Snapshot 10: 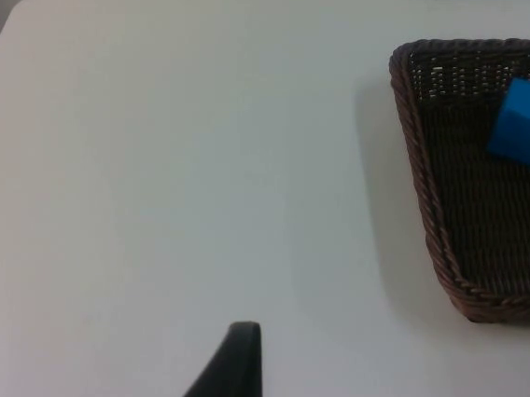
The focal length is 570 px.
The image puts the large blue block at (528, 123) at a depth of forty-eight centimetres.
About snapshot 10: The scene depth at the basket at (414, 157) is forty-five centimetres.
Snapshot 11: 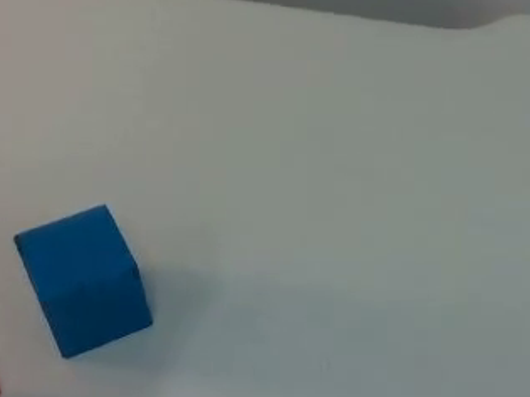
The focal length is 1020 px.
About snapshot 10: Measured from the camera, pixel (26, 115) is fifty-nine centimetres away.
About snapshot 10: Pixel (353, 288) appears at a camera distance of forty-five centimetres.
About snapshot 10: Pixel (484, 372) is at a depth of forty-one centimetres.
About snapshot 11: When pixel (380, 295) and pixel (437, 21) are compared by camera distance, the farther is pixel (437, 21).
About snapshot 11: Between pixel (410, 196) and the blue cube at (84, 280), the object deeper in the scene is pixel (410, 196).
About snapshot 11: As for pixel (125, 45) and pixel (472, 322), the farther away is pixel (125, 45).
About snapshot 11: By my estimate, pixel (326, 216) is sixty centimetres from the camera.
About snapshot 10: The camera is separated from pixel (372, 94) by sixty-one centimetres.
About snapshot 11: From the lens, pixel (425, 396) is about fifty-one centimetres away.
